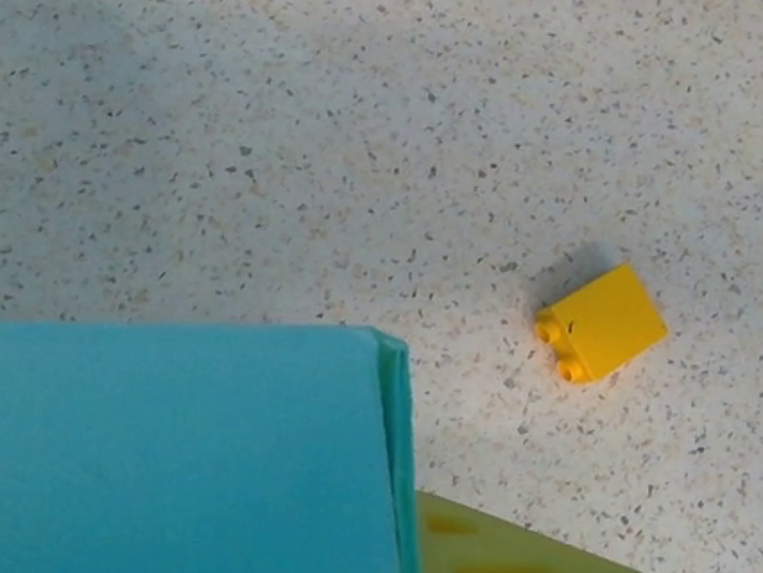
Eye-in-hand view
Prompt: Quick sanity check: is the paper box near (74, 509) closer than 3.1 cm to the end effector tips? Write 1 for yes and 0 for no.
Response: 0

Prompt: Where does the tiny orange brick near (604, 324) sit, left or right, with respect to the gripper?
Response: right

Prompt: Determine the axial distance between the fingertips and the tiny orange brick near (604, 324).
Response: 15.3 cm

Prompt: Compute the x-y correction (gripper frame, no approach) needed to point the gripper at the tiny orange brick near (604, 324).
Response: 8.7 cm to the right, then 6.1 cm down

